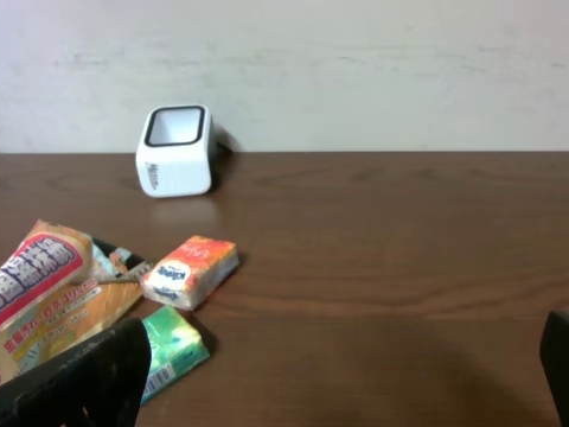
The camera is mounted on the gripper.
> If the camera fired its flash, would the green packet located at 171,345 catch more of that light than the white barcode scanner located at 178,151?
Yes
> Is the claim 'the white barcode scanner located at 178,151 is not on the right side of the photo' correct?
Yes
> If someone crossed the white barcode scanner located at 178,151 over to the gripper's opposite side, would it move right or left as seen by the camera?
Right
